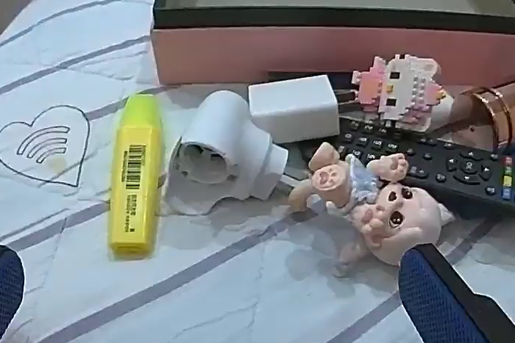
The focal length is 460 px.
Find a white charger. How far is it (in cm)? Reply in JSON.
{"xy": [295, 108], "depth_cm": 24.5}
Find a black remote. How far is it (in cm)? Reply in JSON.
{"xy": [452, 170], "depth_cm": 21.4}
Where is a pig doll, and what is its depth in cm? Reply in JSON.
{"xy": [373, 208], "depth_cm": 18.8}
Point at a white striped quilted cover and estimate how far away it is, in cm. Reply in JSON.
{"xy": [218, 339], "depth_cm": 18.5}
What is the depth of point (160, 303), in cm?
19.9
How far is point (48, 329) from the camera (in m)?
0.19
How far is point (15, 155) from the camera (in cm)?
26.5
